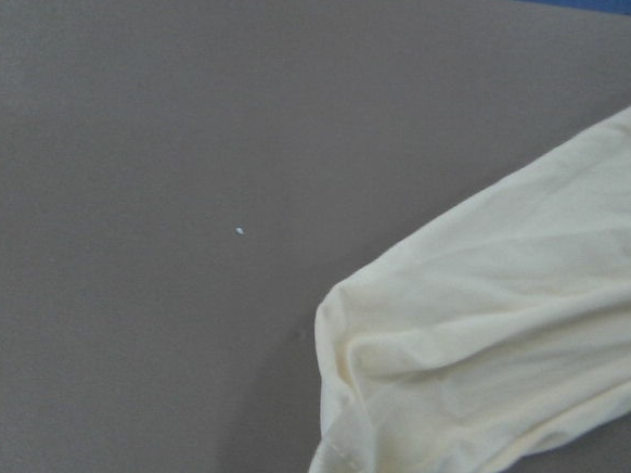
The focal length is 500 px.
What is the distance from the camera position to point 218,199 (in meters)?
0.21

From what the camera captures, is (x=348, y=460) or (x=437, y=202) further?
(x=437, y=202)

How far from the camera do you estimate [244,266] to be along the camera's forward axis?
0.693 feet

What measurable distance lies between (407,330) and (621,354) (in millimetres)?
91

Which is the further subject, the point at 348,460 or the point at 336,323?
the point at 336,323

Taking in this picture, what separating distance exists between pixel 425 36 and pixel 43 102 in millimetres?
169

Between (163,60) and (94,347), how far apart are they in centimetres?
12.5

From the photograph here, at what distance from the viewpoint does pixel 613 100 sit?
0.23m

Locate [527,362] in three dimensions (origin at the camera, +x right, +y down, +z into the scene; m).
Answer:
(0.087, 0.052, 0.207)

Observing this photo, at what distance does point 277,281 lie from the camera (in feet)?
0.69

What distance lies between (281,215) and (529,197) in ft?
0.35

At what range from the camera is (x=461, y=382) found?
0.20m

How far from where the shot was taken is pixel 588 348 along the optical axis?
0.21 meters

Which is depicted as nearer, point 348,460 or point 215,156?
point 348,460

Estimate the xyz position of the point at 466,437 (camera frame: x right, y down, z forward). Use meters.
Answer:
(0.061, 0.081, 0.202)

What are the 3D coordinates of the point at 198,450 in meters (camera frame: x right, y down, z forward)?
(-0.047, 0.086, 0.202)

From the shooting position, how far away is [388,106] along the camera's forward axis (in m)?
0.22

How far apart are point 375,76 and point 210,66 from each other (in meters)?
0.07

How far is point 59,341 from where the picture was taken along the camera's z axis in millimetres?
206

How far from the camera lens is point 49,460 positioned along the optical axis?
20.1cm

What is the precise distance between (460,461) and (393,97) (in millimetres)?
155
